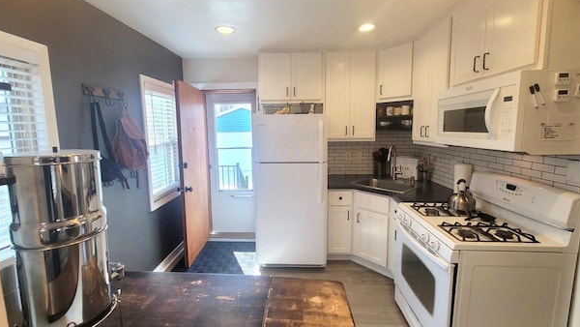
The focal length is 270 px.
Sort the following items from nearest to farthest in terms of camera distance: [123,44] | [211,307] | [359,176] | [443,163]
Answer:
1. [211,307]
2. [123,44]
3. [443,163]
4. [359,176]

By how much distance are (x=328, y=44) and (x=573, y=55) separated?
73.7 inches

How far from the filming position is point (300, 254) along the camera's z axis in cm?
279

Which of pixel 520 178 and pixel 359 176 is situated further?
pixel 359 176

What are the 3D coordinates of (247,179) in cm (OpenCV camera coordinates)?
(-58, 22, 366)

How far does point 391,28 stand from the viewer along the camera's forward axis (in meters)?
2.36

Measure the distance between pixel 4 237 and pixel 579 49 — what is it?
9.52 feet

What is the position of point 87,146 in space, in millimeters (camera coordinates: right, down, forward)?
(-1392, -117, 1796)

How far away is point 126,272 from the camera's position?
1.21 metres

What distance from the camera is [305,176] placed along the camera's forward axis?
266 centimetres

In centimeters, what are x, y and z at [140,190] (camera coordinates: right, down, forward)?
(-136, 24, 240)

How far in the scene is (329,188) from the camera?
2.81 meters

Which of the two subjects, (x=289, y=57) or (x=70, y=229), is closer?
(x=70, y=229)

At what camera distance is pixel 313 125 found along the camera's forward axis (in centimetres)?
260

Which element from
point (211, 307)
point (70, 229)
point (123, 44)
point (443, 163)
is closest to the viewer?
point (70, 229)

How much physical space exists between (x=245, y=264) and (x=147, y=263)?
3.28 feet

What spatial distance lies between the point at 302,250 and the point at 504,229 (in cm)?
171

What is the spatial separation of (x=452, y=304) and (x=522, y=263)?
1.38 ft

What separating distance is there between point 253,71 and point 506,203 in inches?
108

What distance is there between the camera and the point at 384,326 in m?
2.06

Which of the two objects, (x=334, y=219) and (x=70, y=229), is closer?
(x=70, y=229)

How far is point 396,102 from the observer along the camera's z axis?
2.89 m

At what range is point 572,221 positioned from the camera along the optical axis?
1377mm
